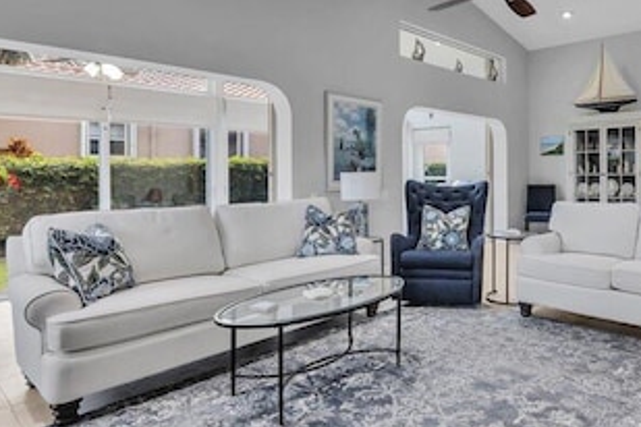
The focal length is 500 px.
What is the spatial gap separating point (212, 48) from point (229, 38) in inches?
7.1

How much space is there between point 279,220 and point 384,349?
4.62 feet

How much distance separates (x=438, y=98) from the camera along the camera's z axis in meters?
6.02

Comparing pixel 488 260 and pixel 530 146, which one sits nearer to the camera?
pixel 488 260

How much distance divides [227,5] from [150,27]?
0.67 meters

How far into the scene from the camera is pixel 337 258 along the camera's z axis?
405 centimetres

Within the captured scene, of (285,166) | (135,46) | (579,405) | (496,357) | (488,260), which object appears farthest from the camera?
(488,260)

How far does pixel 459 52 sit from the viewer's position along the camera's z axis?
640cm

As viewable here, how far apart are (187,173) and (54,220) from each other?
7.25ft

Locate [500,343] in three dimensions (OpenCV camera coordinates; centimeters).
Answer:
(123, 87, 324)

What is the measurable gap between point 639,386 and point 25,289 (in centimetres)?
329

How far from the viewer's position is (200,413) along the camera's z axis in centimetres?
274

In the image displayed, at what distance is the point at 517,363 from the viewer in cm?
289

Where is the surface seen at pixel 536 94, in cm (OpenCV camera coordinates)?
(353, -194, 745)

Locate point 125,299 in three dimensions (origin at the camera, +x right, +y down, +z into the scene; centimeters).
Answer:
(-97, 44, 307)

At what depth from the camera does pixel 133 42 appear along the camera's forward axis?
405 centimetres

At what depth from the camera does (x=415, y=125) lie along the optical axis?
9575 mm

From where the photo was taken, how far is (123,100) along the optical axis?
5.43 meters

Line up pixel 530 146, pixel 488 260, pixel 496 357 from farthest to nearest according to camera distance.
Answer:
pixel 530 146, pixel 488 260, pixel 496 357

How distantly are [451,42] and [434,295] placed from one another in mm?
3620

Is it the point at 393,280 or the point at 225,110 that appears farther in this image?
the point at 225,110

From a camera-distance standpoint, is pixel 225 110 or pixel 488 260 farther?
pixel 488 260

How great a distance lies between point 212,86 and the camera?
507cm
